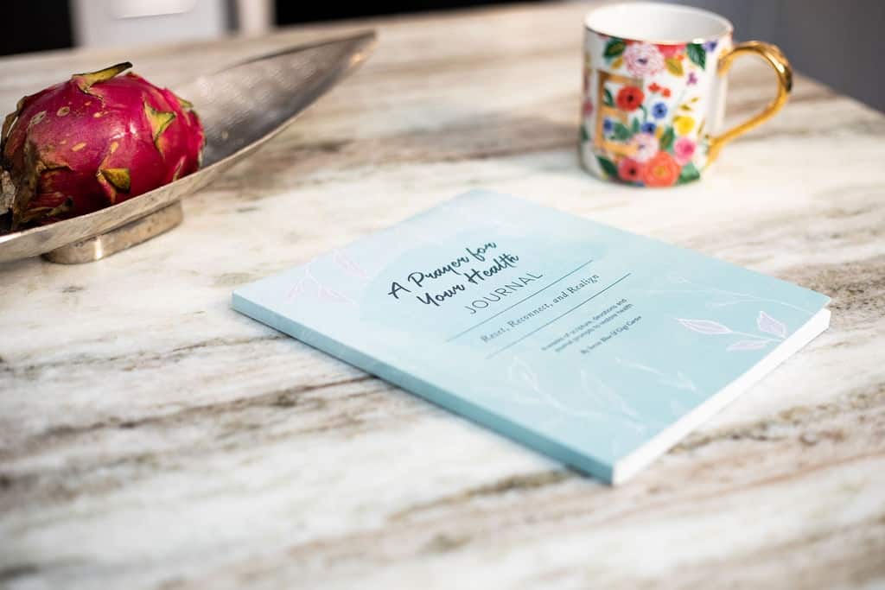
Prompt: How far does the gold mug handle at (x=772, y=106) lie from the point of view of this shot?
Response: 83.1 cm

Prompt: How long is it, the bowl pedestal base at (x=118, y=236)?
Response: 7.5 cm

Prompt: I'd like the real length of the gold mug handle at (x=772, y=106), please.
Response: 7.6 cm

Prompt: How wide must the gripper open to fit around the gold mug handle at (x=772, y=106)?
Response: 4.2 cm

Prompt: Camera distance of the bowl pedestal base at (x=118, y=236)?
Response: 75.9 cm

